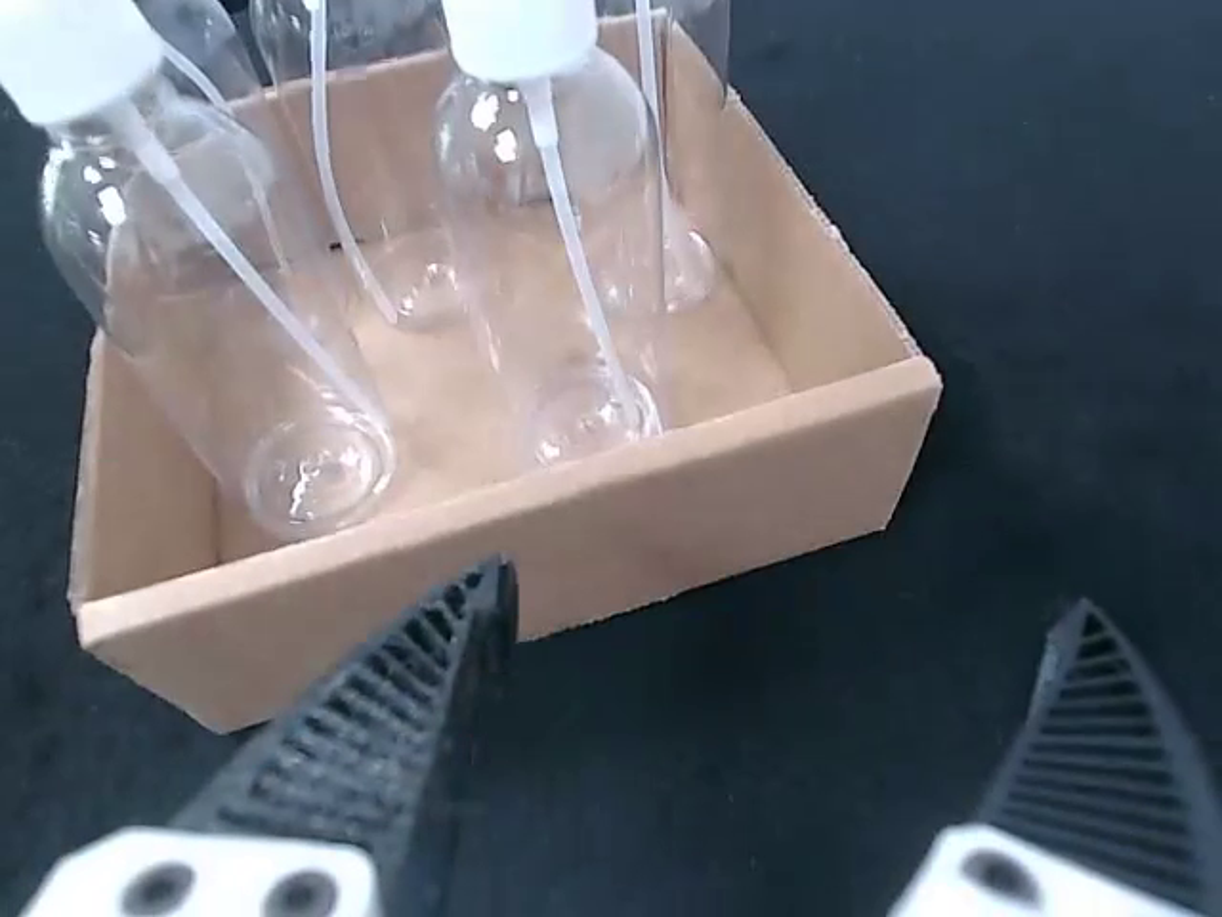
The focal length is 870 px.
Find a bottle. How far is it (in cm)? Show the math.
Location: (218, 300)
Edge pixels: (99, 322), (289, 183)
Size in pixels = sqrt((289 - 99)^2 + (322 - 183)^2) = 235 px
True size: about 4.2 cm
Depth = focal length * true size / size in pixels = 870 * 4.2 / 235 = 15.5 cm
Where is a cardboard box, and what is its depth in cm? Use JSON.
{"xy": [854, 396], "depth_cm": 15.2}
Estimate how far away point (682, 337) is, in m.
0.230
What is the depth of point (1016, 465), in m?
0.195
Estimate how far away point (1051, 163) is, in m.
0.244
